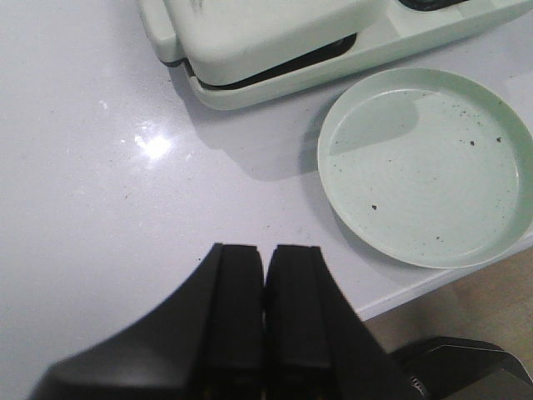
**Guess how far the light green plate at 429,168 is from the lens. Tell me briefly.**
Depth: 0.358 meters.

